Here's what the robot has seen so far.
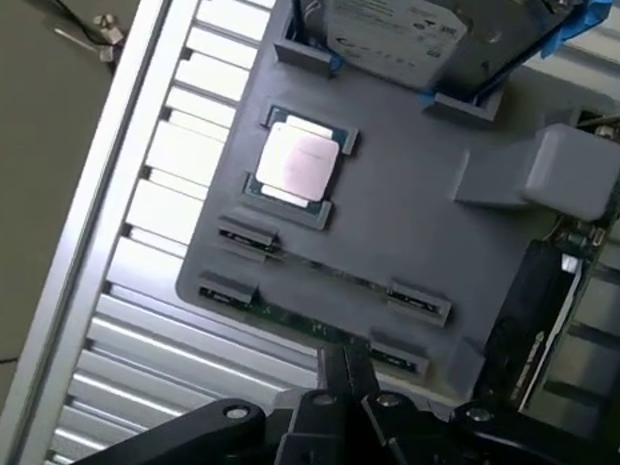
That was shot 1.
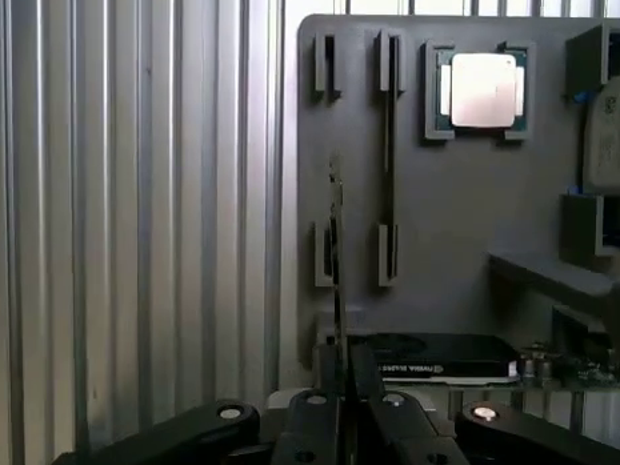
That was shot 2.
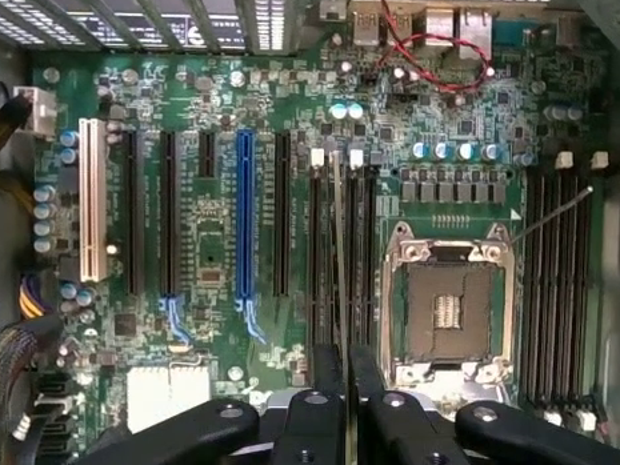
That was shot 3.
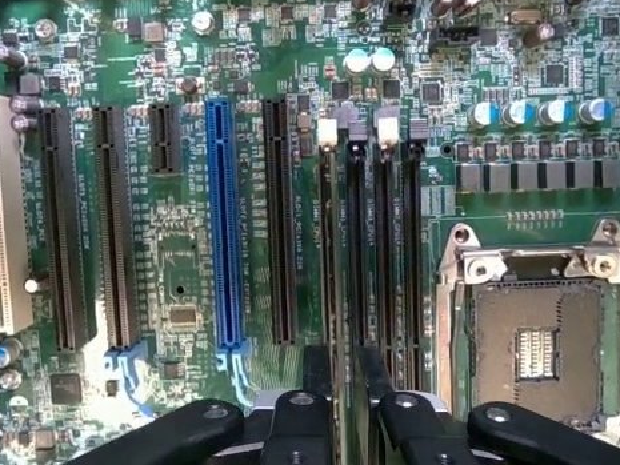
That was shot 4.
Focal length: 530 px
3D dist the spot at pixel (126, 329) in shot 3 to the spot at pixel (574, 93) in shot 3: 29.1 centimetres
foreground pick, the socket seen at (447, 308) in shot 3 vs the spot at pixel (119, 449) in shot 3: the spot at pixel (119, 449) in shot 3
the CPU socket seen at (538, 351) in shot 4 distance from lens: 20.5 centimetres
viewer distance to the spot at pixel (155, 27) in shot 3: 24.2 centimetres
